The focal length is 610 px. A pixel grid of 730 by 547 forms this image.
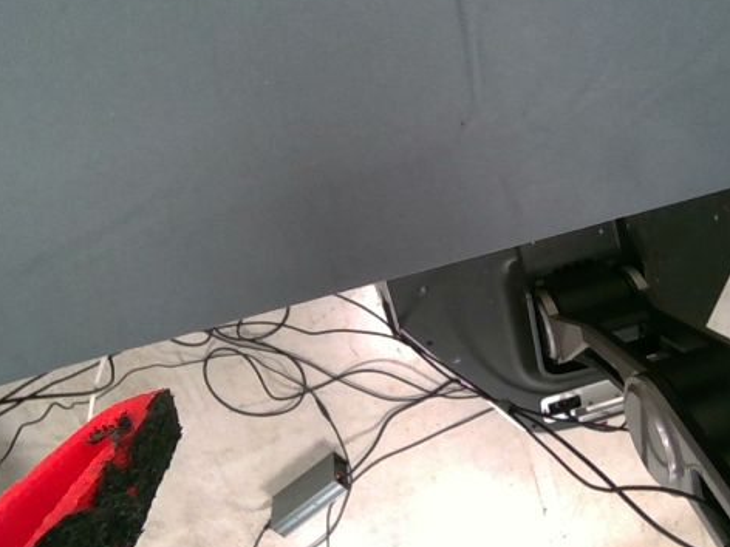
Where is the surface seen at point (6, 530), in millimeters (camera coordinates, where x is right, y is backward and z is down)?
(-41, -72, 29)

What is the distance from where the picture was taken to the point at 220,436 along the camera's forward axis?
1272 millimetres

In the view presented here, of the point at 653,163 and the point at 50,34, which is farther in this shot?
the point at 653,163

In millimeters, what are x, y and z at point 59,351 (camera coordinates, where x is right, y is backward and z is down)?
(-148, -308, 38)

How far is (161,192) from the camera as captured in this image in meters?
0.277

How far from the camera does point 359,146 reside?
0.275 meters

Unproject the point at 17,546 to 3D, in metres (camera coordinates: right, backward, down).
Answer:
(-0.039, -0.071, 0.031)

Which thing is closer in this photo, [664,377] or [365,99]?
[365,99]

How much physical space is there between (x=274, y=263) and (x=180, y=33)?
108 mm

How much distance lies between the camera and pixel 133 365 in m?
1.183

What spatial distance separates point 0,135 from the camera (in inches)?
10.31

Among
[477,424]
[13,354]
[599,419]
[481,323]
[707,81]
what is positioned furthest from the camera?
[477,424]

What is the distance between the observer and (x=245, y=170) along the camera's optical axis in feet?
0.906

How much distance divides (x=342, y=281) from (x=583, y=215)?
0.127 metres

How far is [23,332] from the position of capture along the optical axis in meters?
0.302

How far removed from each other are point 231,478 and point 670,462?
3.333ft

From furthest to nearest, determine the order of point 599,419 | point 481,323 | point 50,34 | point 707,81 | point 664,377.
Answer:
point 599,419, point 481,323, point 664,377, point 707,81, point 50,34

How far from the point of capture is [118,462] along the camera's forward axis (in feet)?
0.268

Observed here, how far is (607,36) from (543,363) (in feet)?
2.545

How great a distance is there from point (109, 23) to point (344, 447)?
45.85 inches

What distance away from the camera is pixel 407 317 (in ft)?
3.081

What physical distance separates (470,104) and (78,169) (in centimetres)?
17.3

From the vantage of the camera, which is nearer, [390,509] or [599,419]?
[599,419]
